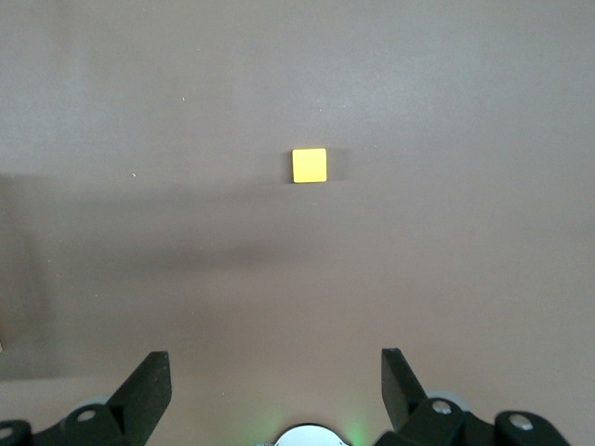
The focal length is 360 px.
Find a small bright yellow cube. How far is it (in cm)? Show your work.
Pixel: (309, 162)
Edge pixels: (308, 149), (310, 182)
Apparent size = √((310 − 308)² + (182 − 149)²) = 33 px
Real size ≈ 5.1 cm
Distance = focal length × real size ÷ apparent size = 360 × 5.1 ÷ 33 = 55.6 cm
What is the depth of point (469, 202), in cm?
59.5
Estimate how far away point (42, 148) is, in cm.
58.9
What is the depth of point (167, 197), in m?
0.606
